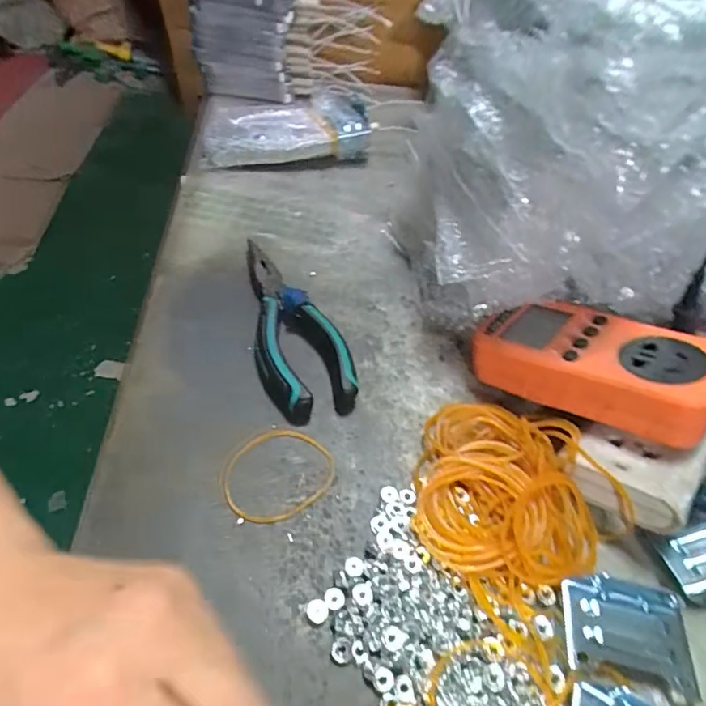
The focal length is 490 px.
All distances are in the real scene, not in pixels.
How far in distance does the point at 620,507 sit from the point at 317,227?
29.9cm

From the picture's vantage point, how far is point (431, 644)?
20.9 centimetres

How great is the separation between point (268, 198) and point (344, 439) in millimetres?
249

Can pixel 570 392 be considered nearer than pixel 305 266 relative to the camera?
Yes

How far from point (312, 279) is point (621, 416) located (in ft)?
0.739

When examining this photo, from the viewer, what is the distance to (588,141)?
0.774ft

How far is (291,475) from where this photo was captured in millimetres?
265

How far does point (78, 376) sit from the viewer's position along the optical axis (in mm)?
1228

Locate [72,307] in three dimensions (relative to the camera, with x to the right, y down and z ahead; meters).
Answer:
(-0.769, -0.125, 1.352)

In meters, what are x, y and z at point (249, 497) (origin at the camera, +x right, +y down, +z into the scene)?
(-0.053, 0.075, 0.255)

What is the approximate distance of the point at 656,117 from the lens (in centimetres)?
23.8

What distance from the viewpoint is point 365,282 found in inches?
14.76

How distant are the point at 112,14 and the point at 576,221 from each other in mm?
2361

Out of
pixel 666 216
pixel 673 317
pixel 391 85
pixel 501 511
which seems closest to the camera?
pixel 501 511

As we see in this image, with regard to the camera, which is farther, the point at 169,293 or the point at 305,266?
the point at 305,266

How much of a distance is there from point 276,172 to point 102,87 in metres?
1.879

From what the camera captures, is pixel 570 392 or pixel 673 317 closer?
pixel 570 392

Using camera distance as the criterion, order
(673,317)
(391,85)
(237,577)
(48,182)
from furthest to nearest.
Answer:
1. (48,182)
2. (391,85)
3. (673,317)
4. (237,577)

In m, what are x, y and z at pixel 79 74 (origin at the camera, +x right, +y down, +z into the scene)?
(-1.018, -1.039, 1.838)

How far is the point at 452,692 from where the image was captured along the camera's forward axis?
20.1cm

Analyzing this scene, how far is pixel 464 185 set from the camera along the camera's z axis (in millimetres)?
307

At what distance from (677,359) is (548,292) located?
3.34 inches

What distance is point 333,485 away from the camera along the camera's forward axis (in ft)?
0.866
